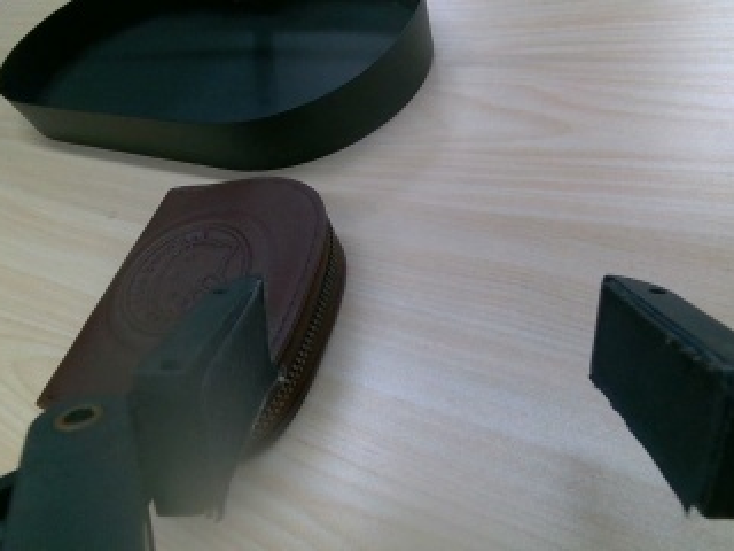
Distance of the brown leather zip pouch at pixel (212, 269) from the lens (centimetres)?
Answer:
Approx. 18 cm
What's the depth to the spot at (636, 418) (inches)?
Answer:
Approx. 3 in
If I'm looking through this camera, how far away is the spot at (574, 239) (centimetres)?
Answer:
Approx. 18 cm
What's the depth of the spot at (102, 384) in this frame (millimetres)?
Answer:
Approx. 159 mm
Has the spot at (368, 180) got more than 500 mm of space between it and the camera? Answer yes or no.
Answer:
No
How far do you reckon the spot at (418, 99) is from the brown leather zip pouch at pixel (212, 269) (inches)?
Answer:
Approx. 5 in
